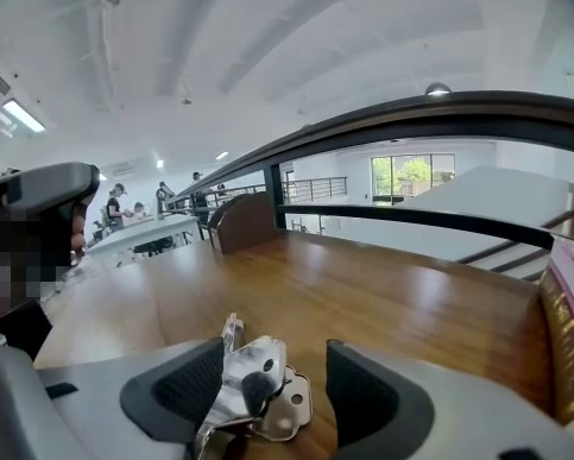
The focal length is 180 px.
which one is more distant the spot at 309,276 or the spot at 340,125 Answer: spot at 340,125
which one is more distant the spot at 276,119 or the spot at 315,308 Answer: spot at 276,119
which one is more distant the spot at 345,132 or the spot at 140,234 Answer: spot at 140,234
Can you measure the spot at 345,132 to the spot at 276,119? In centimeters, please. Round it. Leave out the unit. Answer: 553
